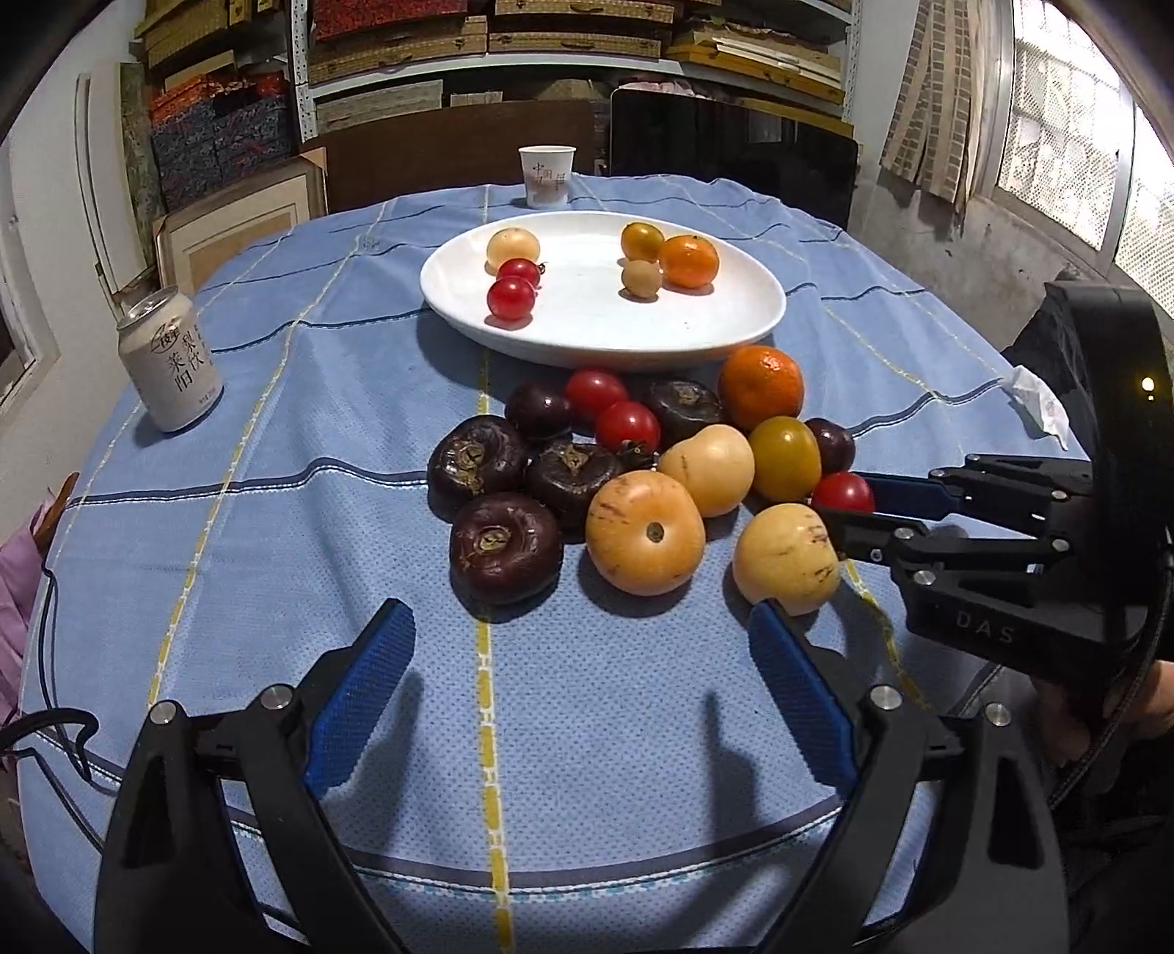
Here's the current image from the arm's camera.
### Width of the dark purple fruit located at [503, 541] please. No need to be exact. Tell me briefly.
About 4 cm, judging by the image.

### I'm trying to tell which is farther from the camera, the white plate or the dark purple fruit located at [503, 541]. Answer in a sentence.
The farther one is the white plate.

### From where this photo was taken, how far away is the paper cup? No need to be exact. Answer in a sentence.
I'd say 45 cm.

